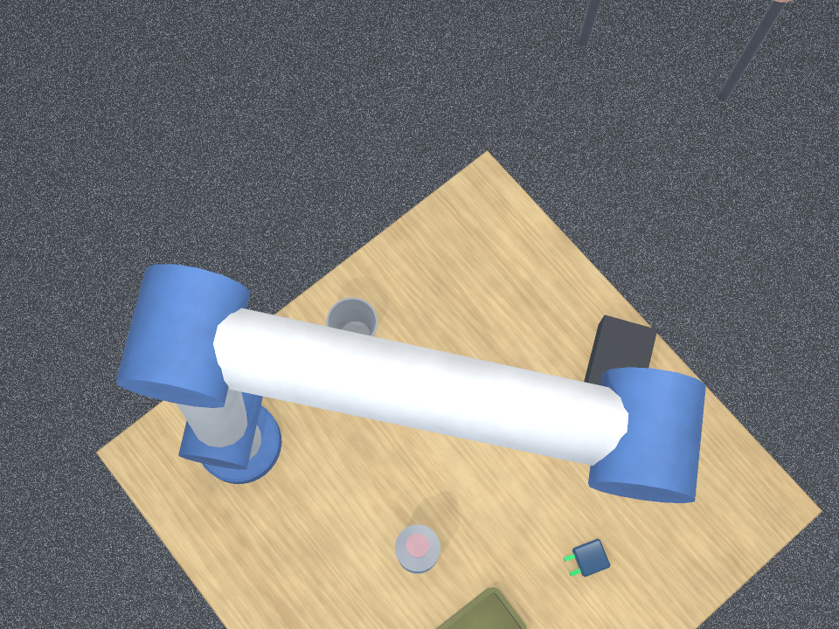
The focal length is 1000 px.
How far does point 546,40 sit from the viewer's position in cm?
258.3

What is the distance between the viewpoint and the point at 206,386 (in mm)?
830

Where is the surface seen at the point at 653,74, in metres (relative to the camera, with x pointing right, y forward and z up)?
(0.596, 2.556, 0.611)

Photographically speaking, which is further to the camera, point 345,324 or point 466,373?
point 345,324

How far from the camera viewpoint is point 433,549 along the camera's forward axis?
132.6 cm

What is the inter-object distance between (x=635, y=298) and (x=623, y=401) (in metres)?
1.56

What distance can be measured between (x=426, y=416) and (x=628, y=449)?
17.5 cm

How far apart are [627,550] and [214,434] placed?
0.64 metres

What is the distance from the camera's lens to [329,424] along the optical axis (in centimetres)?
151.6

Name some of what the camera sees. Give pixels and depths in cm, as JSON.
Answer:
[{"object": "cup", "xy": [353, 316], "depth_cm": 154.1}, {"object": "bottle", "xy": [417, 549], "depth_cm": 129.3}]

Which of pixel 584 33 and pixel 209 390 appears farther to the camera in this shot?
pixel 584 33

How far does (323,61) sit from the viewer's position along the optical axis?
2.56 meters

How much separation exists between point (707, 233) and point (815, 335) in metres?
0.35

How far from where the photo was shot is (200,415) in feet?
3.47

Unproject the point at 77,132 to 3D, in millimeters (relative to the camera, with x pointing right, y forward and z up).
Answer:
(-856, 2509, 456)

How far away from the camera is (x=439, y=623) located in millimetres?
1436

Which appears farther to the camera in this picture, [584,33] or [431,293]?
[584,33]

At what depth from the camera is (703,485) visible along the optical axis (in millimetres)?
1491
